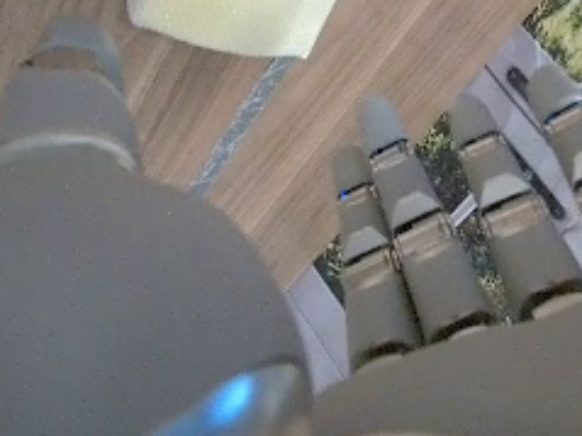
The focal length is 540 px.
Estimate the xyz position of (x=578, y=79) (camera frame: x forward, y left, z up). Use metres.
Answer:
(0.423, -0.245, 0.108)

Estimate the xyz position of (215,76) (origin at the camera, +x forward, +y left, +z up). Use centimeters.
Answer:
(27.9, 3.6, 6.6)

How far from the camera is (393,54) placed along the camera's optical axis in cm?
36.5

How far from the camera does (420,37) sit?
368 mm

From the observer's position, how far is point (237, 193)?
39.0cm

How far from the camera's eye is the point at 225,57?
0.893ft

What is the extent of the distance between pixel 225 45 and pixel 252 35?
13mm

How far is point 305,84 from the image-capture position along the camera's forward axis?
331mm

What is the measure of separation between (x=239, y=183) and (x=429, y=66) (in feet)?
0.565

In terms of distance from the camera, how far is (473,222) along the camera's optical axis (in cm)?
49.4

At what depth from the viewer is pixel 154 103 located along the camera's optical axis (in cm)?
26.9

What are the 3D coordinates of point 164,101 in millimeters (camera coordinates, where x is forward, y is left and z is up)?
(271, 58, 53)

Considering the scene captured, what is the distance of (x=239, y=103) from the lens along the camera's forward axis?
308mm

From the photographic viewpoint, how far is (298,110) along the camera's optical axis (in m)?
0.350
